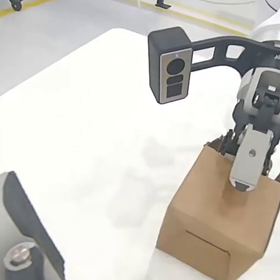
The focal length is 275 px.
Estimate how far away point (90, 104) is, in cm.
40.5
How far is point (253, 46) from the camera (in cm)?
26.1
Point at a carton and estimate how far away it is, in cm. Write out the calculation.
Pixel: (223, 215)
Edges: (175, 194), (269, 241)
Size in the image = √((269 - 175)² + (241 - 194)²) = 105 px
Real size ≈ 8.3 cm
Depth = focal length · real size / size in the image = 275 · 8.3 / 105 = 21.7 cm
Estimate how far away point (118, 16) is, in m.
2.419
